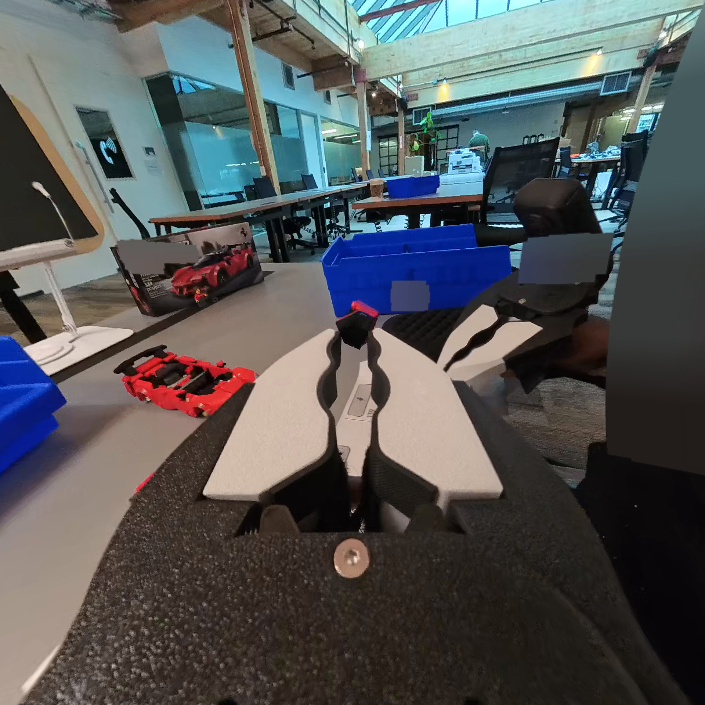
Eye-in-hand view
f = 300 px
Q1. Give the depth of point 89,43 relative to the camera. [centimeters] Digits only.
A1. 373.5

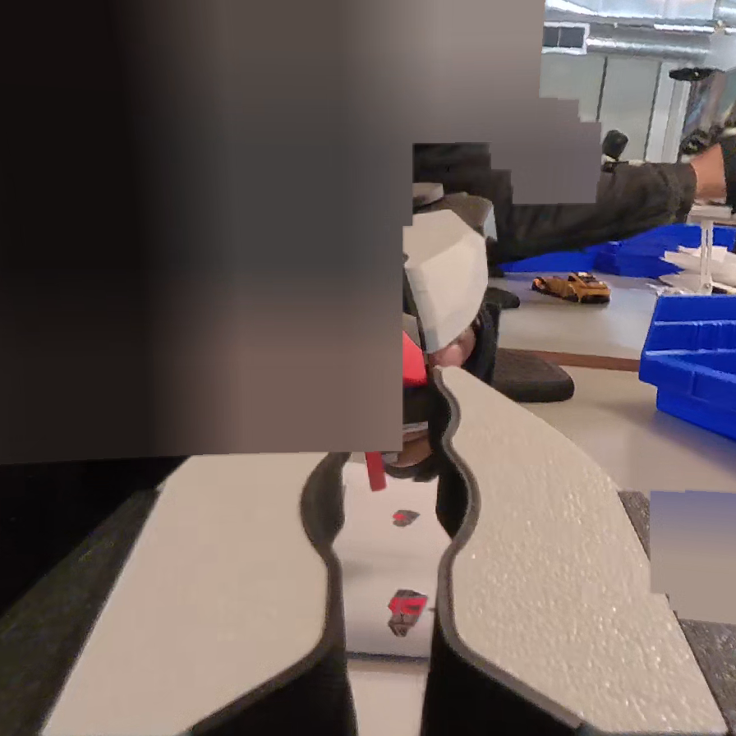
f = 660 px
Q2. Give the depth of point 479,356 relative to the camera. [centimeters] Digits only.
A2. 23.5

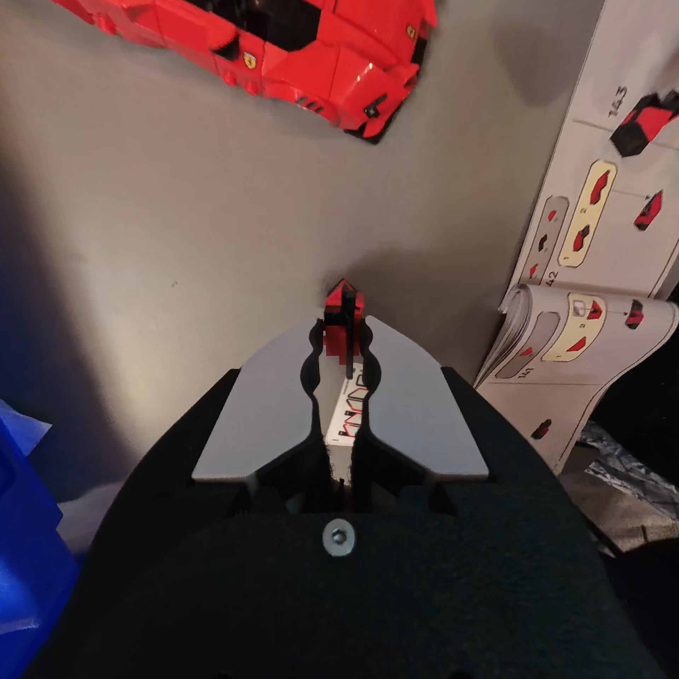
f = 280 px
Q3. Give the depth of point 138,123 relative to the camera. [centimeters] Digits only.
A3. 11.5

